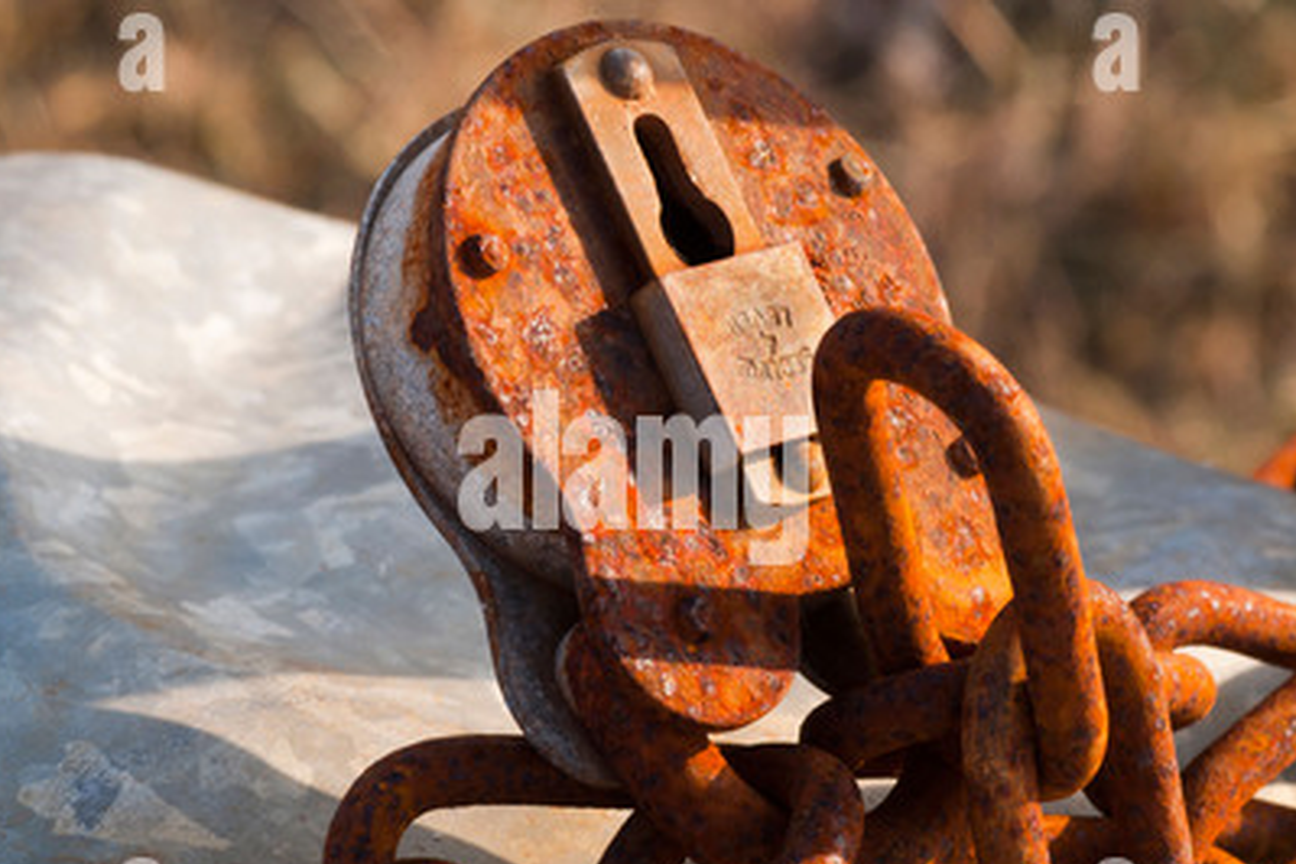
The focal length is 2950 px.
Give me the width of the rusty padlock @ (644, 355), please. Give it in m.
I'd say 0.079 m.
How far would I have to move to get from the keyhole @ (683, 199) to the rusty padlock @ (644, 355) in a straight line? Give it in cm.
Roughly 3.0 cm in a straight line.
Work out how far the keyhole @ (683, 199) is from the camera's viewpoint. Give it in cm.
42.9 cm.
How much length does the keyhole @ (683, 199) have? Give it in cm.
It's about 2.3 cm long.
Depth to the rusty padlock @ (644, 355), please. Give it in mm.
It's roughly 411 mm from the lens.
